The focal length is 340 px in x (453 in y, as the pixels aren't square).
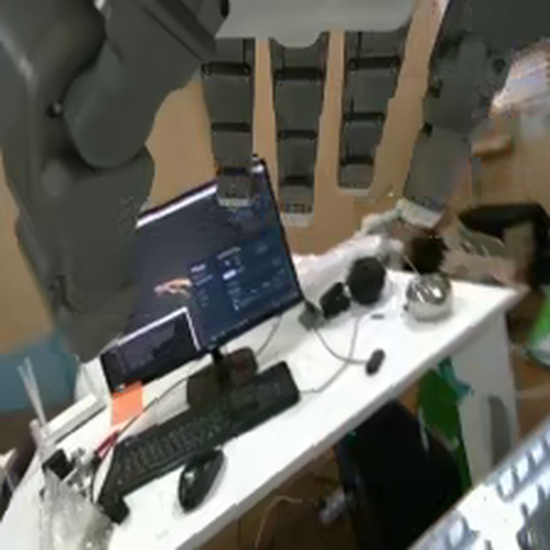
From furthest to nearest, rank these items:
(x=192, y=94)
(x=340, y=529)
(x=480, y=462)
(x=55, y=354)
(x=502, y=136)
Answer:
(x=502, y=136), (x=192, y=94), (x=55, y=354), (x=340, y=529), (x=480, y=462)

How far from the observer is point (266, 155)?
8.250ft

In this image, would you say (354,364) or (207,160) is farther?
(207,160)

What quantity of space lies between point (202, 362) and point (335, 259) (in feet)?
1.65

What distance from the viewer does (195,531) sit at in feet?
1.77

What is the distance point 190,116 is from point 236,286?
193.8 cm

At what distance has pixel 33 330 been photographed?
2342mm

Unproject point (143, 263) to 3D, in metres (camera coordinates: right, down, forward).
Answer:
(-0.359, -0.019, 0.892)

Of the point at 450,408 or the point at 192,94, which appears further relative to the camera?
the point at 192,94

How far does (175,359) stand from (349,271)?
551mm

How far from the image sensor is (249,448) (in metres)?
0.67

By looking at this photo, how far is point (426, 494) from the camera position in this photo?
0.83m

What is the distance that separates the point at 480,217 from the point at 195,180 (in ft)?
6.93

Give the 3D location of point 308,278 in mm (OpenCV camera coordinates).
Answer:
(90, 12, 1030)

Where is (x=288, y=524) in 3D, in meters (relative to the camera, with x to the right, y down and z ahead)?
(0.043, 0.823, 1.456)

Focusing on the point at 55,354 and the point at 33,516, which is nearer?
the point at 33,516

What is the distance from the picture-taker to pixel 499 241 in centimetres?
227.8

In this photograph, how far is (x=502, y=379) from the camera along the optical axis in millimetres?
823

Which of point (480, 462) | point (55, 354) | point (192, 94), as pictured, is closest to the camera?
point (480, 462)

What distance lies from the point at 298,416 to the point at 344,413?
10.0cm

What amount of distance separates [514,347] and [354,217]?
1303mm

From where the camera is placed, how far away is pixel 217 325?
0.92m

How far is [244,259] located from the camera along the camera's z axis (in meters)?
0.94
